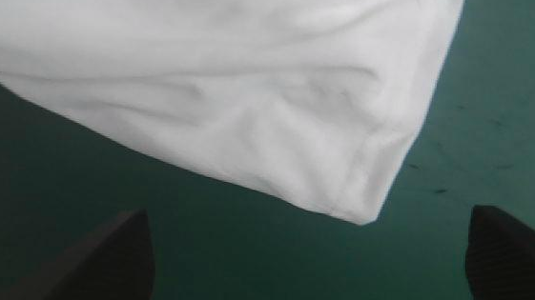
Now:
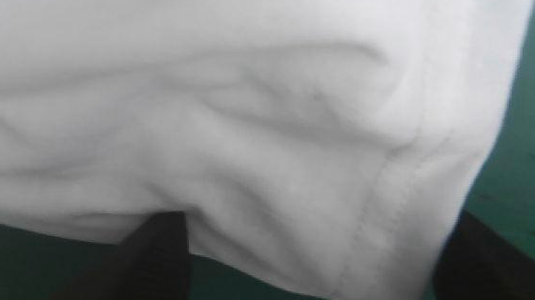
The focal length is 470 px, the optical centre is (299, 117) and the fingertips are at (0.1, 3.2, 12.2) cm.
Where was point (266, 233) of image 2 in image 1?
[300, 173]
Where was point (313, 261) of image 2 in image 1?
[324, 188]
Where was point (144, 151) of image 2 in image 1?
[245, 118]
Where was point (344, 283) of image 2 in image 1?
[340, 201]
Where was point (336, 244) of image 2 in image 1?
[337, 179]
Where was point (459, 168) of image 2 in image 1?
[402, 140]
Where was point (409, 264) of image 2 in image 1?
[374, 192]
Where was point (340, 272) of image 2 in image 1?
[338, 195]
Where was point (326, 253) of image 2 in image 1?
[332, 185]
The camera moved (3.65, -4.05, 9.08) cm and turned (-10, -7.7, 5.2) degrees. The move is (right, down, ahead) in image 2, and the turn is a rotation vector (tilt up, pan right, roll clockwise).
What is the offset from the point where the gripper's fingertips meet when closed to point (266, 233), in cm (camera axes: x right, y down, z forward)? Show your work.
Same point in image 1: (300, 173)
Lens distortion: small
Corrected for the turn = (300, 173) rotated by (10, 7.7, -5.2) degrees = (365, 88)
Shift in y = 88 − 233 = -145 px
Pixels from centre = 88 − 117 = -29 px
Depth = (focal length × move down − pixels from centre × move ahead) / shift = (470 × (-4.05) − (-29) × 9.08) / (-145) = (-1903.5 − (-263.32)) / (-145) = -1640.18 / (-145) = 11.3 cm
Right of the camera = (x − centre x) × depth / focal length = (266 − 299) × 11.3 / 470 = -0.8 cm
Down from the camera = (y − centre y) × depth / focal length = (233 − 117) × 11.3 / 470 = 2.8 cm
From the fingertips = (right, down, depth) − fingertips = (-0.8, 2.8, 11.3) − (0.1, 3.2, 12.2) = (-0.9, -0.4, -0.9) cm
Between the fingers? yes
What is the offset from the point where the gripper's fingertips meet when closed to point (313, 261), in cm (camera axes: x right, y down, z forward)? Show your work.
Same point in image 1: (324, 188)
Lens distortion: small
Corrected for the turn = (324, 188) rotated by (10, 7.7, -5.2) degrees = (390, 100)
Shift in y = 100 − 261 = -161 px
Pixels from centre = 100 − 117 = -17 px
Depth = (focal length × move down − pixels from centre × move ahead) / shift = (470 × (-4.05) − (-17) × 9.08) / (-161) = (-1903.5 − (-154.36)) / (-161) = -1749.14 / (-161) = 10.9 cm
Right of the camera = (x − centre x) × depth / focal length = (313 − 299) × 10.9 / 470 = 0.3 cm
Down from the camera = (y − centre y) × depth / focal length = (261 − 117) × 10.9 / 470 = 3.3 cm
From the fingertips = (right, down, depth) − fingertips = (0.3, 3.3, 10.9) − (0.1, 3.2, 12.2) = (0.2, 0.1, -1.3) cm
Between the fingers? yes
